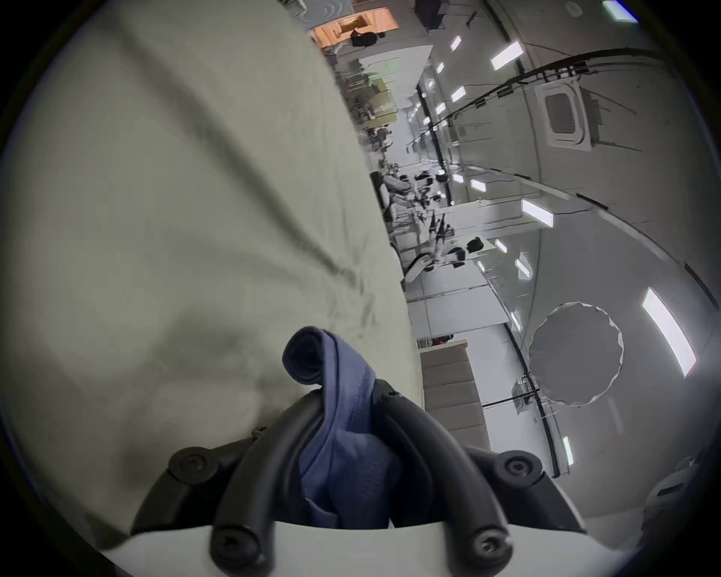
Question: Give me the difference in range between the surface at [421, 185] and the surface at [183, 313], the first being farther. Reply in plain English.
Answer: My estimate is 3414 mm.

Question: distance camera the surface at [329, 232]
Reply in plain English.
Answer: The depth is 275 mm.

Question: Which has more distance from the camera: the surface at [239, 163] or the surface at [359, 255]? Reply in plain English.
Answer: I'd go with the surface at [359, 255].

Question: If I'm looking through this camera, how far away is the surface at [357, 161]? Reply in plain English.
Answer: About 653 mm from the camera.

